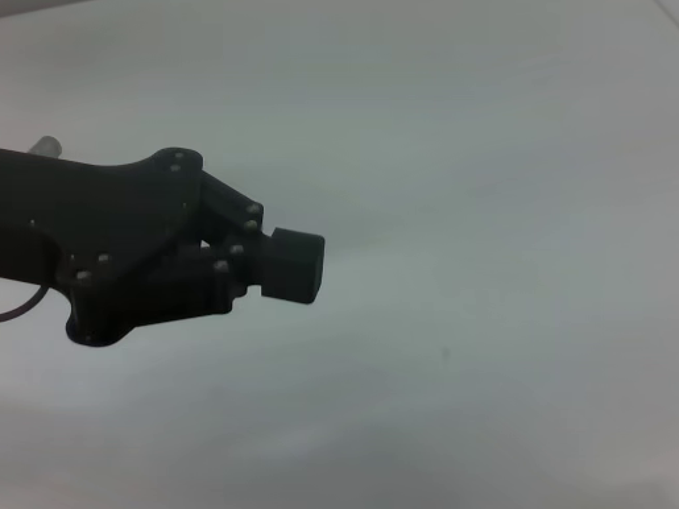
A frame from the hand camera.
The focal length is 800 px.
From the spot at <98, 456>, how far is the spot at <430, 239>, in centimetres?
about 20.0 centimetres
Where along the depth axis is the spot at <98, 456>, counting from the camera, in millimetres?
about 359 millimetres
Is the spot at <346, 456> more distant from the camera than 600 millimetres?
nope
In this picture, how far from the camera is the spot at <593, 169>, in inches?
about 18.0 inches
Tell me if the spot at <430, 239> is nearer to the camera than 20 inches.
yep
